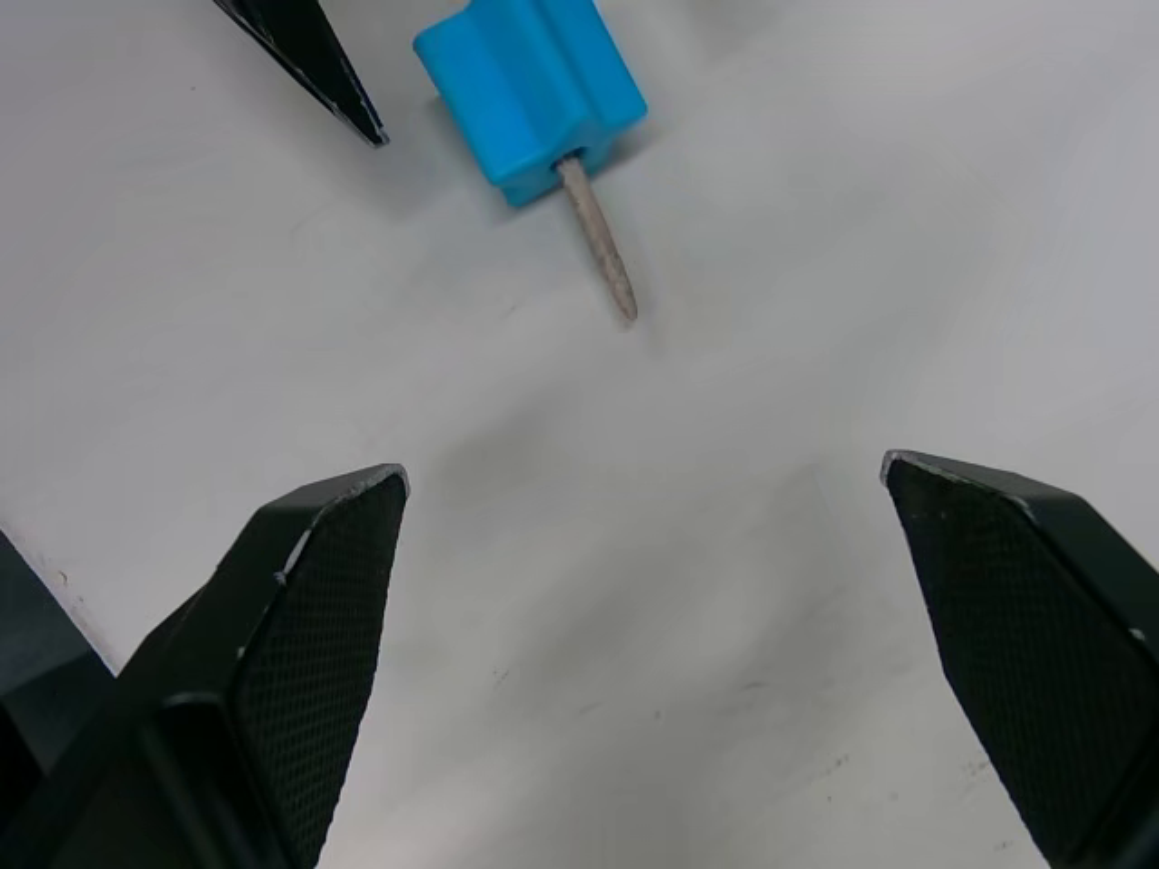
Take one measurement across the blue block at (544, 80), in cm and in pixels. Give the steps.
Physical size: about 3.1 cm
Edges: (460, 127), (612, 43)
Size in the image = sqrt((612 - 460)^2 + (127 - 43)^2) = 174 px
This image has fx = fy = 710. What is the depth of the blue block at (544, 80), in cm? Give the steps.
Depth = focal length * physical size / size in the image = 710 * 3.1 / 174 = 12.6 cm
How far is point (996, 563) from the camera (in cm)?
7.5
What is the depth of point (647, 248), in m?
0.145
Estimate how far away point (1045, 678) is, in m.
0.068
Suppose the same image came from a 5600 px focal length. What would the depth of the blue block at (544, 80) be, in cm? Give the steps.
Depth = focal length * physical size / size in the image = 5600 * 3.1 / 174 = 99.8 cm
